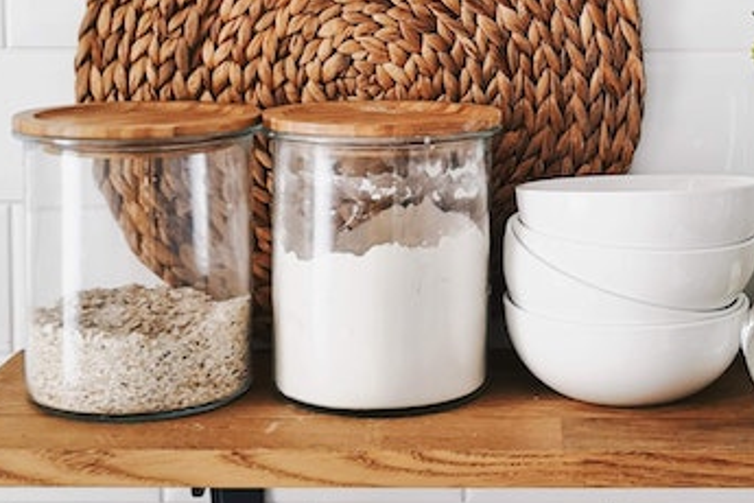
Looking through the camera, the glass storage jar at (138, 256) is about 1.3 m away.
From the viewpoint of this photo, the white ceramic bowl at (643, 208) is 1.3 m away.
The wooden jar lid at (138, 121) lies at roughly 1.3 m from the camera.
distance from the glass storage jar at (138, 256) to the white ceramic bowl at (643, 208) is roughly 0.3 m
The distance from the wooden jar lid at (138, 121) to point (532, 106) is 0.3 m.
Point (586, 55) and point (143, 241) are 0.3 m apart.
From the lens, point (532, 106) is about 1.4 m away.
